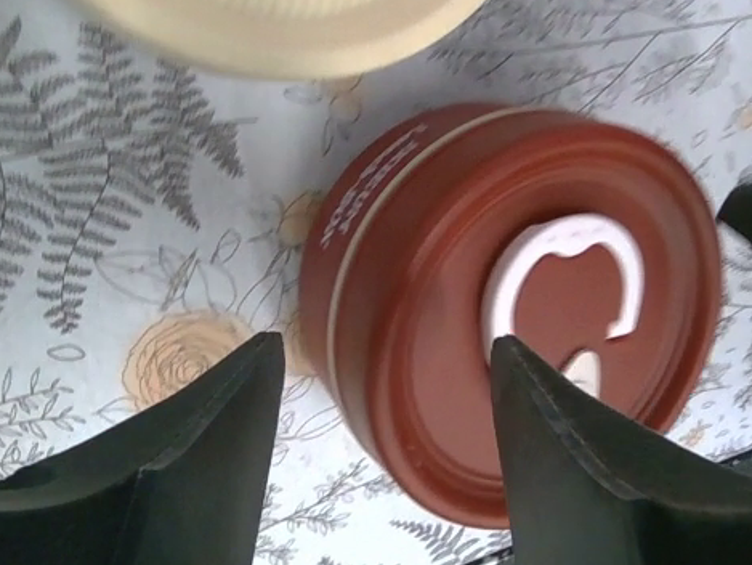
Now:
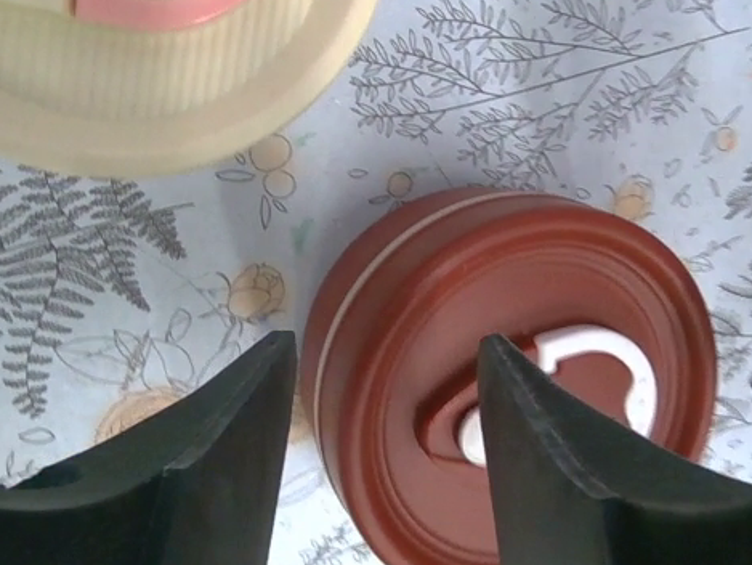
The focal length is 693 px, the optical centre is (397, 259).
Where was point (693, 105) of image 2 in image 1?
[725, 80]
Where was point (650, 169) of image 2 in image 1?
[681, 137]
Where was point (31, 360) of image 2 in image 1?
[69, 271]
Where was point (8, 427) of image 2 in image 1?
[37, 341]
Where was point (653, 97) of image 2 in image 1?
[693, 67]
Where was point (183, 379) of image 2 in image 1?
[225, 304]
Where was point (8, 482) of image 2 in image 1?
[31, 400]
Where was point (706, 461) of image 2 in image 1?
[682, 419]
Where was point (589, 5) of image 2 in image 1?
out of view
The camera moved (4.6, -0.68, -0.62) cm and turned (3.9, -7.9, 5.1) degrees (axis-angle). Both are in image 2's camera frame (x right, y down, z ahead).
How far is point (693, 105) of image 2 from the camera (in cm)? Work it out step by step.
Same point in image 1: (725, 80)
Lens distortion: small
Corrected for the turn = (725, 80) rotated by (-3.9, 7.9, -5.1) degrees = (827, 83)
Disparity in x = 827 - 693 = 134 px
Pixels from centre = 827 - 397 = 430 px
Depth = (focal length × move right - pixels from centre × move ahead) / disparity = (693 × 4.6 - 430 × (-0.62)) / 134 = (3187.8 - (-266.6)) / 134 = 3454.4 / 134 = 25.8 cm
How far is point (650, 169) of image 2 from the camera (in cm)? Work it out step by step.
Same point in image 1: (681, 137)
Lens distortion: small
Corrected for the turn = (681, 137) rotated by (-3.9, 7.9, -5.1) degrees = (785, 148)
Disparity in x = 785 - 650 = 135 px
Pixels from centre = 785 - 397 = 388 px
Depth = (focal length × move right - pixels from centre × move ahead) / disparity = (693 × 4.6 - 388 × (-0.62)) / 135 = (3187.8 - (-240.56)) / 135 = 3428.36 / 135 = 25.4 cm
